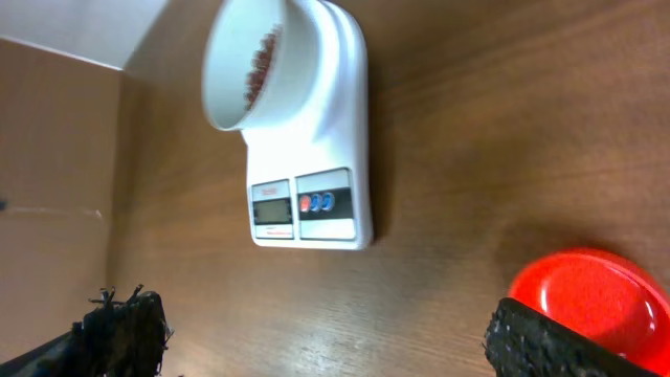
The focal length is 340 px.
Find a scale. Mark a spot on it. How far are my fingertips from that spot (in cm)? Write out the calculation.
Where the fingertips would meet: pixel (331, 312), depth ≈ 9.5 cm
Scale: pixel (300, 120), depth ≈ 27.4 cm
Forward = object depth - fingertip depth = 27.4 - 9.5 = 17.9 cm
Right of the fingertips ≈ -2.5 cm
Down from the fingertips ≈ -8.9 cm
Total distance = √(forward² + right² + down²) = √(17.9² + (-2.5)² + (-8.9)²) = 20.1 cm
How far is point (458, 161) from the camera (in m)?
0.218
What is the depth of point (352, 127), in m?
0.256
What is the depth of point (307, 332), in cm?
30.7
